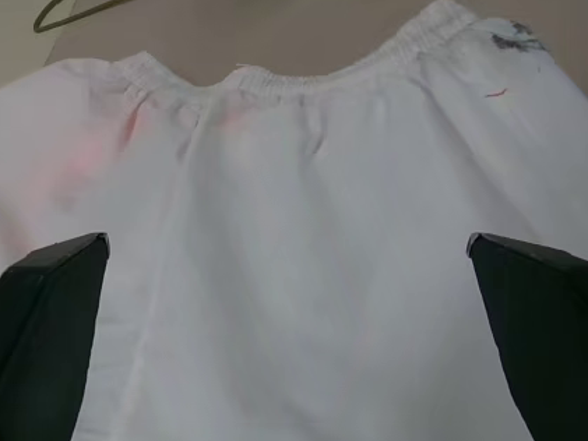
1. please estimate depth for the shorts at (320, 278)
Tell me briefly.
I'd say 25 centimeters.
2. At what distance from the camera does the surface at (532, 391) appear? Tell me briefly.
Depth: 9 centimeters.
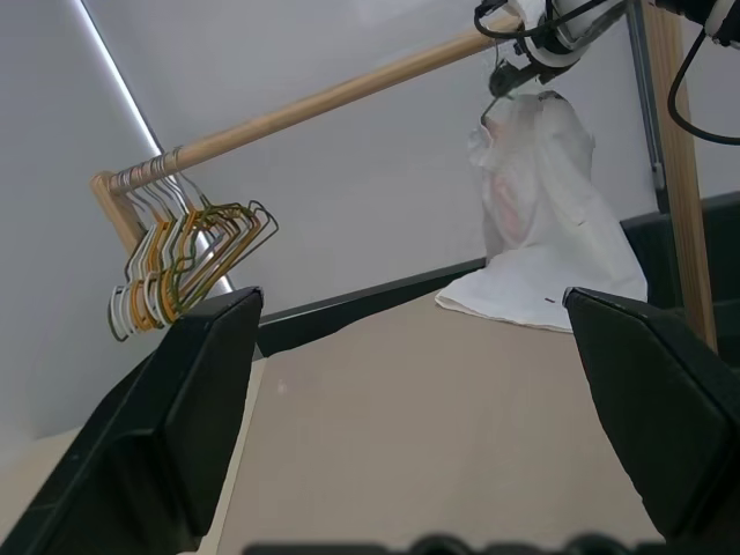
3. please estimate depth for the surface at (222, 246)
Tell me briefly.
I'd say 69 centimeters.
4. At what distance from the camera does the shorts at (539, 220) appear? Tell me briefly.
Depth: 55 centimeters.
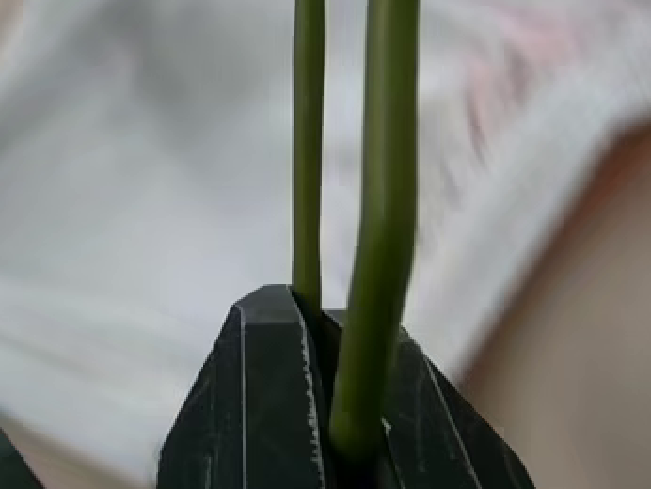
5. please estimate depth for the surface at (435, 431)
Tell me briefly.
I'd say 7 centimeters.
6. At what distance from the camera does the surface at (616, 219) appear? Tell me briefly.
Depth: 20 centimeters.
